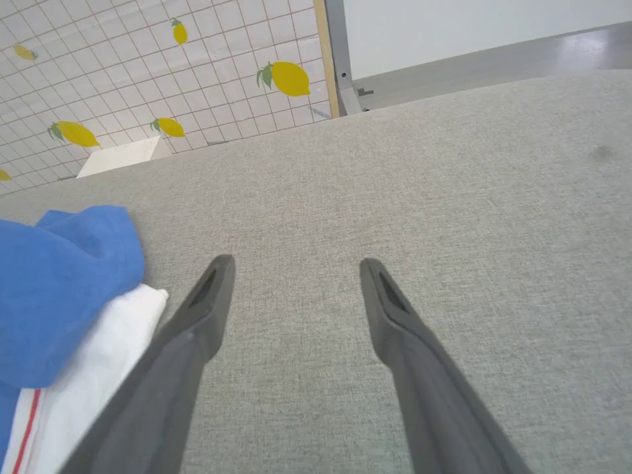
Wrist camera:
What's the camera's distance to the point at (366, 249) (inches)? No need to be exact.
8 in.
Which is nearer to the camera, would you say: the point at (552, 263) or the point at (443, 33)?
The point at (552, 263).
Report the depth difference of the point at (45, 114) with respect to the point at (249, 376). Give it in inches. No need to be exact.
23 in.
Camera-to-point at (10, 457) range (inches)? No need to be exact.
6 in.
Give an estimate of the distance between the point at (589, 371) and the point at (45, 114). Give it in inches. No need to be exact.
43 in.
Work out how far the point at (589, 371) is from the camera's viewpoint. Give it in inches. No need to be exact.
6 in.
